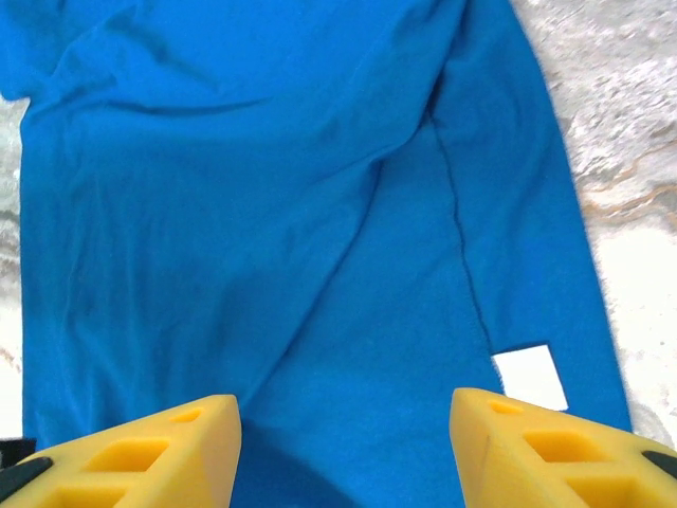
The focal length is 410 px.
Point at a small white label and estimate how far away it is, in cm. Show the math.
Position in the image: (531, 375)
Edge pixels: (504, 391), (557, 373)
Size in pixels = √((557 − 504)² + (391 − 373)²) = 56 px
Actual size ≈ 2.7 cm
Distance = focal length × actual size / size in pixels = 410 × 2.7 / 56 = 19.8 cm
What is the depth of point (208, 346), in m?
0.285
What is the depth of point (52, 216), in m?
0.362
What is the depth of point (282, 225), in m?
0.265
